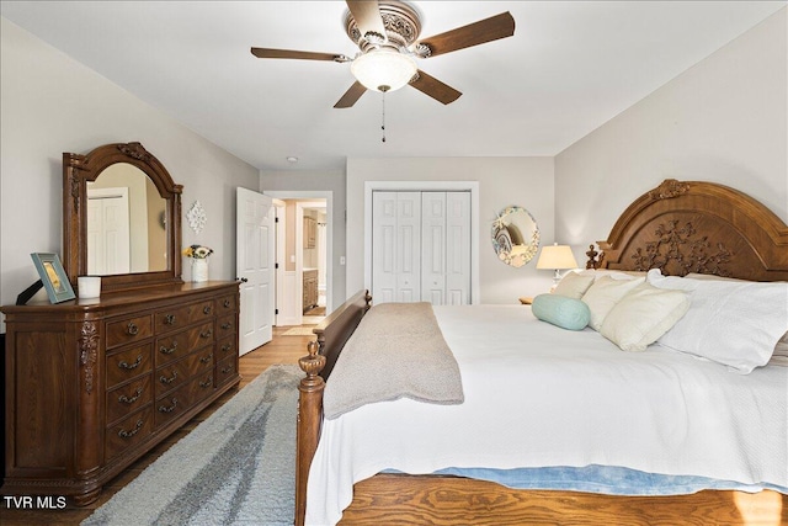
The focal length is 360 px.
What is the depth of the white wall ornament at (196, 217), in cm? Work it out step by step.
Endpoints: (192, 203), (201, 232)
Real size ≈ 31.0 cm
Size in the image = √((201 - 192)² + (232 - 203)²) = 30 px
Distance = focal length · real size / size in the image = 360 · 31.0 / 30 = 372.0 cm
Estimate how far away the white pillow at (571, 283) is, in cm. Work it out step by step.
Endpoints: (551, 292), (595, 275)
Real size ≈ 33.5 cm
Size in the image = √((595 - 551)² + (292 - 275)²) = 47 px
Distance = focal length · real size / size in the image = 360 · 33.5 / 47 = 256.6 cm
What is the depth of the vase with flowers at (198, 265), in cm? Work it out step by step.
Endpoints: (198, 244), (198, 282)
Real size ≈ 35.8 cm
Size in the image = 282 - 244 = 38 px
Distance = focal length · real size / size in the image = 360 · 35.8 / 38 = 339.2 cm
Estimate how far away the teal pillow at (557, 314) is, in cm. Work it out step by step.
Endpoints: (530, 305), (590, 318)
Real size ≈ 36.1 cm
Size in the image = √((590 - 530)² + (318 - 305)²) = 61 px
Distance = focal length · real size / size in the image = 360 · 36.1 / 61 = 213.0 cm
